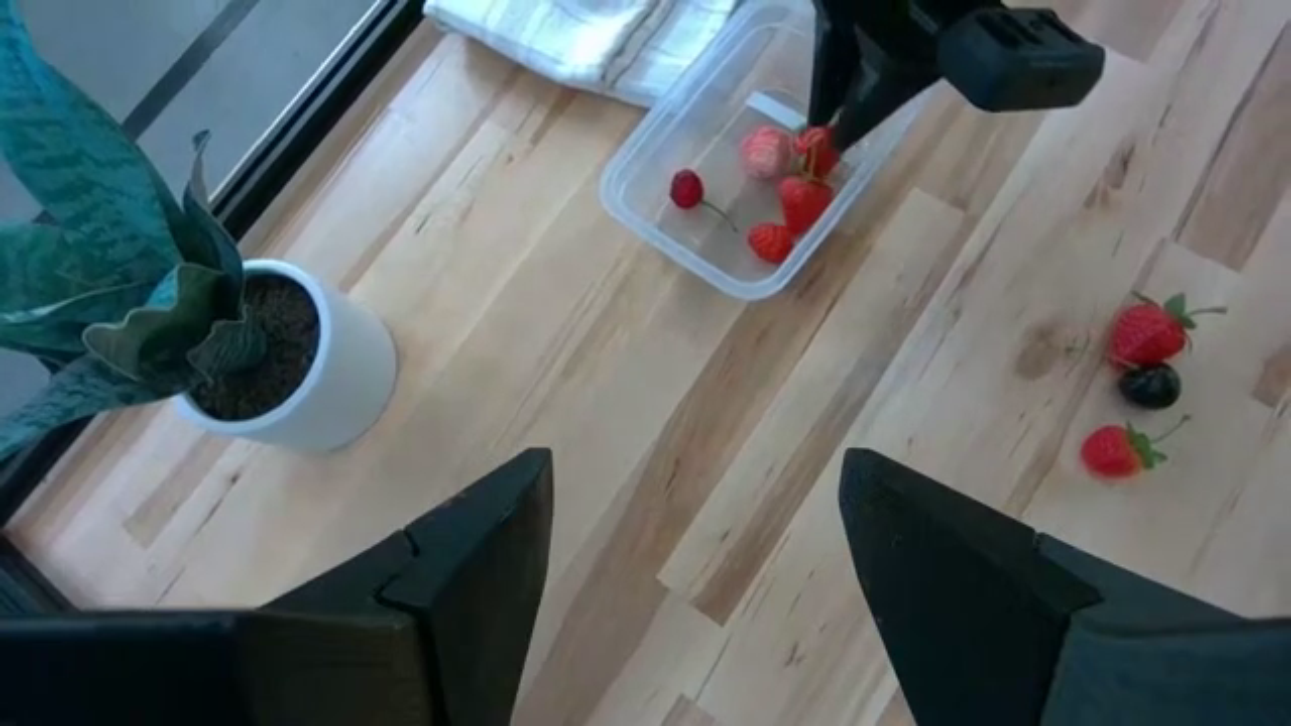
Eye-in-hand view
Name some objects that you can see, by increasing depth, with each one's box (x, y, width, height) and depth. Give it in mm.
potted snake plant: [0, 0, 395, 460]; 286 mm
red strawberry: [1079, 415, 109, 65]; 335 mm
black olive: [1118, 363, 64, 46]; 336 mm
red strawberry: [1107, 292, 119, 75]; 338 mm
red strawberry: [779, 177, 54, 59]; 375 mm
red strawberry: [746, 222, 47, 42]; 383 mm
red strawberry: [740, 125, 53, 54]; 393 mm
red strawberry: [670, 169, 66, 61]; 402 mm
clear plastic container: [599, 0, 323, 300]; 433 mm

